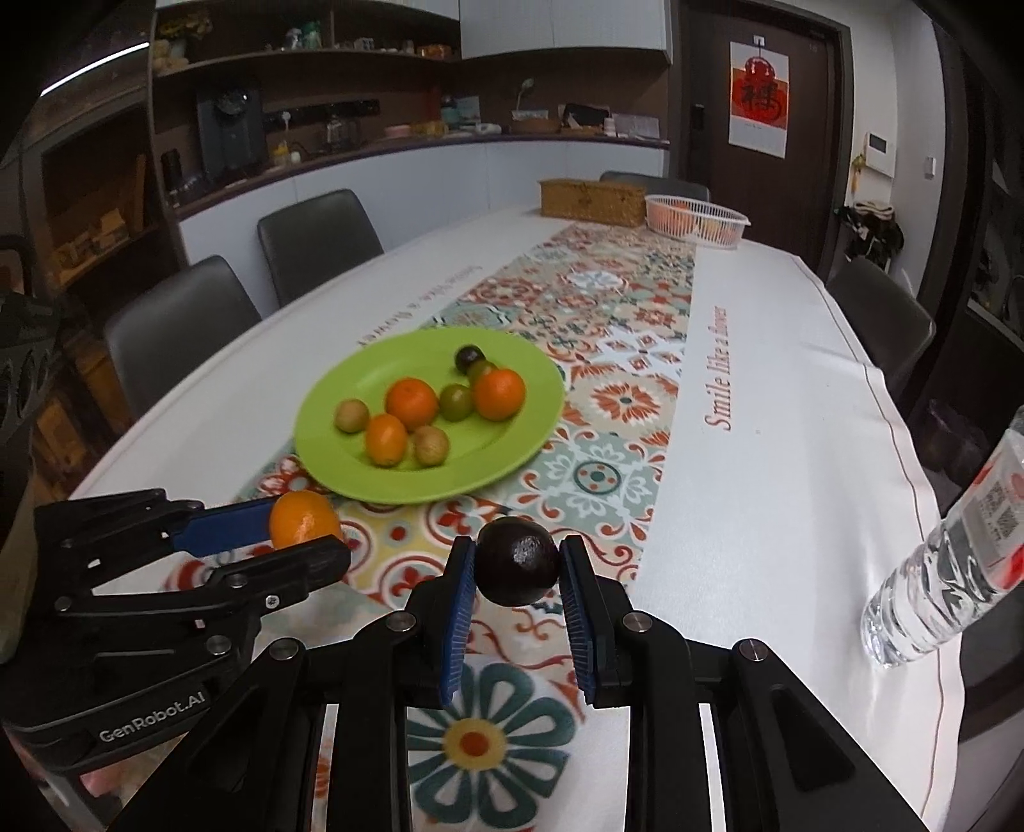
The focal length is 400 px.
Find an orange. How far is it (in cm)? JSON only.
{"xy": [410, 400], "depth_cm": 27.8}
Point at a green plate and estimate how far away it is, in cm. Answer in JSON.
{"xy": [485, 448], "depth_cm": 27.1}
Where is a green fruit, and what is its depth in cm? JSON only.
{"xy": [456, 400], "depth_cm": 29.3}
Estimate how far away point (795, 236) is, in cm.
159.5
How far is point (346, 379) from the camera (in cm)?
33.6
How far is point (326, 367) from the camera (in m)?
0.389
